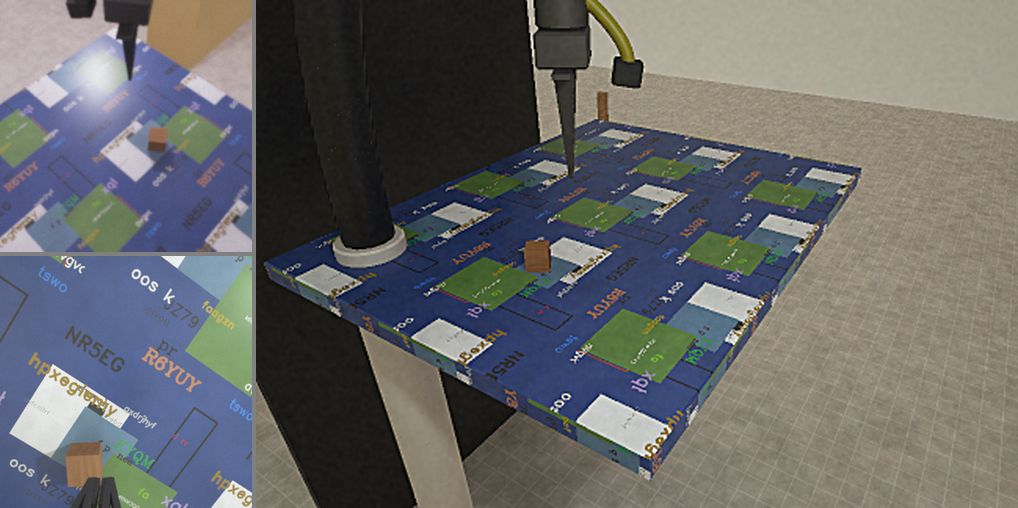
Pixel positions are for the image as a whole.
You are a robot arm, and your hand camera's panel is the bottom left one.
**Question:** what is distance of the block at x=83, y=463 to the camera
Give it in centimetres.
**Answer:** Roughly 22.0 centimetres from the viewpoint.

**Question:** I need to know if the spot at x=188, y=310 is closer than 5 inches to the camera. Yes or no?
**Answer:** No

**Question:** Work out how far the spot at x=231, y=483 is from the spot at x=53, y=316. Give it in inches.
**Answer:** About 9.9 inches apart.

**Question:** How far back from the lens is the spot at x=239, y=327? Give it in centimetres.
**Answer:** 23.4 centimetres, roughly.

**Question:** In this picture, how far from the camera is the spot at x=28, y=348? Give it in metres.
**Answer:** It's about 0.232 metres away.

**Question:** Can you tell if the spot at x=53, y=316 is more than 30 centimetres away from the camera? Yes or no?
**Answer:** No

